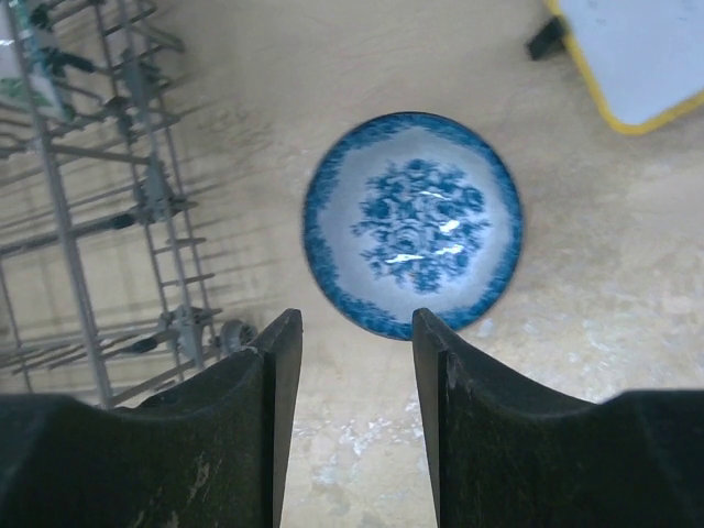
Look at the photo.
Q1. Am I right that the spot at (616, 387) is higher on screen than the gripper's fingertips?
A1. no

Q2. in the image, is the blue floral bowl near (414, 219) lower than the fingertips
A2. no

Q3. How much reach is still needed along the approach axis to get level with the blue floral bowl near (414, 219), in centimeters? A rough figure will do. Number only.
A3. 11

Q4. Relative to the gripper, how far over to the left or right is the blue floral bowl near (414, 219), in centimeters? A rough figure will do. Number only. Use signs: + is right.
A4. 3

